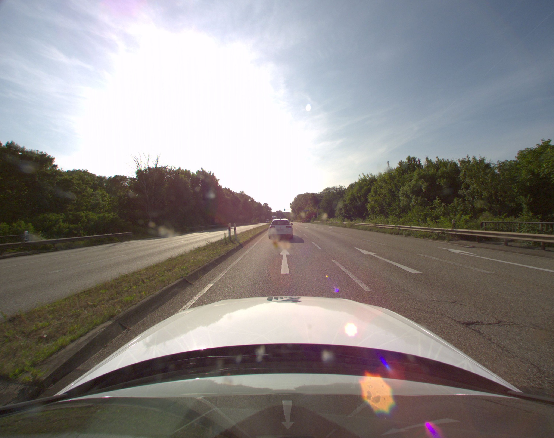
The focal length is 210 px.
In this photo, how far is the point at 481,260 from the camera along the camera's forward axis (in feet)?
22.9

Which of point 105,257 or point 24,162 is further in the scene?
point 24,162

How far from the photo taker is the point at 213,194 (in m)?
54.2

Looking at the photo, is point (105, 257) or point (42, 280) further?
point (105, 257)

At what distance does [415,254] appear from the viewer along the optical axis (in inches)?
329

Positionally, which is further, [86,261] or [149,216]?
[149,216]

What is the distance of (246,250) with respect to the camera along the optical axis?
9.98m

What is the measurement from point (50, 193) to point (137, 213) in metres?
17.8

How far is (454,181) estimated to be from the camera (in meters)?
18.9

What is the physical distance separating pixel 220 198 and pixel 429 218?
44450mm

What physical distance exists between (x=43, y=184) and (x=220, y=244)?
22.2 meters

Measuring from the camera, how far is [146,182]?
36.9 m

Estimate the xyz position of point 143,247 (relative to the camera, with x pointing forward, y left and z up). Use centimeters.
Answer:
(1304, 861, -183)

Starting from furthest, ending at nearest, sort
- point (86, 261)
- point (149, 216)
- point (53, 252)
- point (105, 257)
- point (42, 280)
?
1. point (149, 216)
2. point (53, 252)
3. point (105, 257)
4. point (86, 261)
5. point (42, 280)

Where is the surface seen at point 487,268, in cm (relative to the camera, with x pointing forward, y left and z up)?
(596, -594, -143)

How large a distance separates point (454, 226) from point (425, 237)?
207cm

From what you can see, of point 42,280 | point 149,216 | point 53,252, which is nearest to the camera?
point 42,280

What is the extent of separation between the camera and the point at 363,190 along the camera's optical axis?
3200 centimetres

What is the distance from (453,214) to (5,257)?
27.7 meters

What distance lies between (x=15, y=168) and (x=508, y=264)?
112 ft

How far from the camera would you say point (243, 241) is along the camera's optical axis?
12.4m

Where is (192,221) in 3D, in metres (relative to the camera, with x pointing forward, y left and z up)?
(42.14, 17.88, -0.73)

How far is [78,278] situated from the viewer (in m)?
5.69
